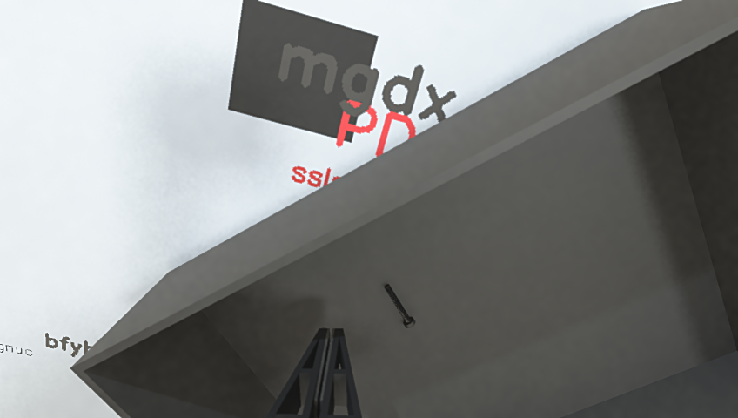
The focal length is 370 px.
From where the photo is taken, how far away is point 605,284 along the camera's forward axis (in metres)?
0.176

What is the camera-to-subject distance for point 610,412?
0.194 metres

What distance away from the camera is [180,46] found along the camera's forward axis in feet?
0.475

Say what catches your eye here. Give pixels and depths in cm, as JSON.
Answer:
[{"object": "bin", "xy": [488, 256], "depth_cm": 17.1}, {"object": "bolt", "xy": [407, 320], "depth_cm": 17.9}]

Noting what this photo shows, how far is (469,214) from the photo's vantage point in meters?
0.164

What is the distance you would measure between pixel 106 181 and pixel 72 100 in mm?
35

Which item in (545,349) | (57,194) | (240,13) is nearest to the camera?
(240,13)

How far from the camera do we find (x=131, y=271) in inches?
7.02

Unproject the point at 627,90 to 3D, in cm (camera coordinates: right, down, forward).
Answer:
(10.2, -4.7, 14.6)

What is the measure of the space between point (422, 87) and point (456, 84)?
0.014 m

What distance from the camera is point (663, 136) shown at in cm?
15.2

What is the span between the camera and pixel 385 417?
20.5 cm

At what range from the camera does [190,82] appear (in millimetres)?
149

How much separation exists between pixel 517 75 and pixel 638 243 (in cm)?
9.5

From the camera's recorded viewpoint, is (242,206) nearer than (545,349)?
Yes

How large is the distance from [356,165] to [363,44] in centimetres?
4.7

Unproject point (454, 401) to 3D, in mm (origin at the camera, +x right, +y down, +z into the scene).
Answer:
(46, 104, 201)

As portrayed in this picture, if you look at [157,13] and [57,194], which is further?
[57,194]
